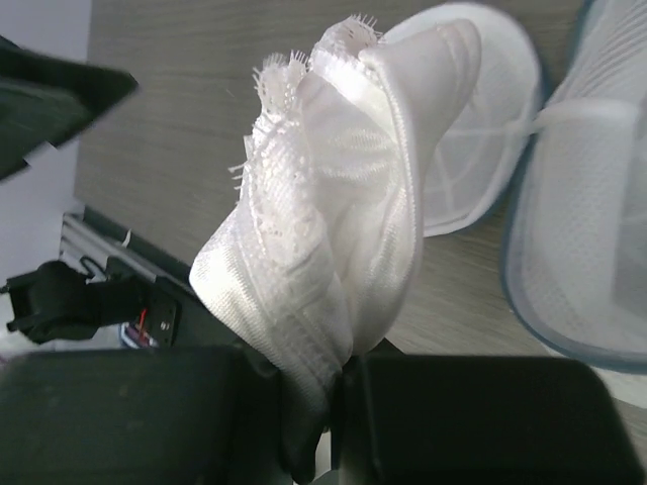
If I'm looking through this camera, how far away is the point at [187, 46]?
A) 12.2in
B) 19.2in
B
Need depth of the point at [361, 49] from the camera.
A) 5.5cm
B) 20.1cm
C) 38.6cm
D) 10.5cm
D
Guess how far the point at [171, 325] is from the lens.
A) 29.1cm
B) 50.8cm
B
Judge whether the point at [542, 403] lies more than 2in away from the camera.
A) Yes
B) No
B
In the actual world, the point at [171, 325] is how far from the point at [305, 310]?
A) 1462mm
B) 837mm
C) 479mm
C
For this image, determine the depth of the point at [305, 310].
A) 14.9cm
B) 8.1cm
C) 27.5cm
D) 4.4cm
B
